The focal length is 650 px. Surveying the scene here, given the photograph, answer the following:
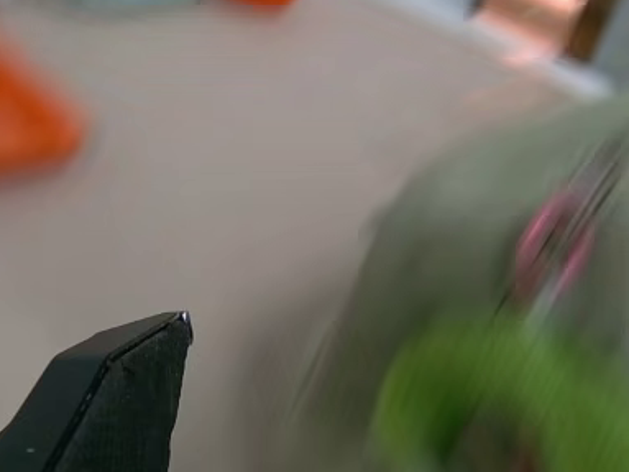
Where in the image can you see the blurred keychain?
(523,443)

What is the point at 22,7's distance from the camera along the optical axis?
545 millimetres

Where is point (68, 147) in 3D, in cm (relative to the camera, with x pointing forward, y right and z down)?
(37.8, -13.7, -5.0)

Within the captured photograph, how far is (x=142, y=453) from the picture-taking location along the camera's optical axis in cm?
8.0

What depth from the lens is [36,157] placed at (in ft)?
1.21

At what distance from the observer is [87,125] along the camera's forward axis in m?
0.43

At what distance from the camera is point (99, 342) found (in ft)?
0.28

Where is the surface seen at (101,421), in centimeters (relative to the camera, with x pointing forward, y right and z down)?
(7.1, -2.3, 2.0)

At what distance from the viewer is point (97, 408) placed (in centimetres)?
7.0

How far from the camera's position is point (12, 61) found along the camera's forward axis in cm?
42.4

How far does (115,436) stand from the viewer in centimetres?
7.4
